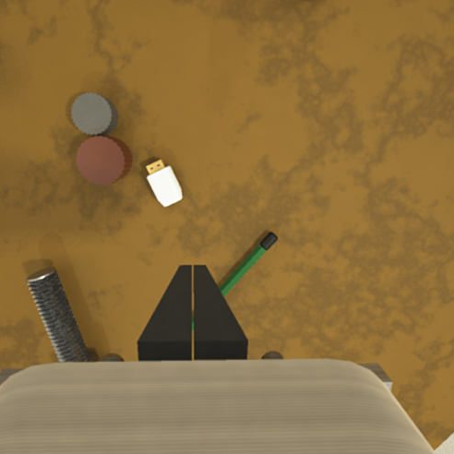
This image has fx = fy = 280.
(1) How far is it from the fingertips to the cap at column 94, row 114? Answer in centimeters.
Solution: approximately 11.4 centimetres
(2) Next target the cap at column 103, row 160: what gripper-frame move gets the fingertips there? Answer in centimeters.
Solution: left 5.5 centimetres / up 4.4 centimetres / forward 5.9 centimetres
(3) Gripper tips nearest to the pencil at column 246, row 265 or the bolt at column 58, row 317?
Solution: the pencil
(4) I'm aiming for the plug at column 163, row 183: left or right from here?
Solution: left
(5) Is the spot at pixel column 12, row 356 less than 47 centimetres away from the gripper tips or not? Return a boolean.
Solution: true
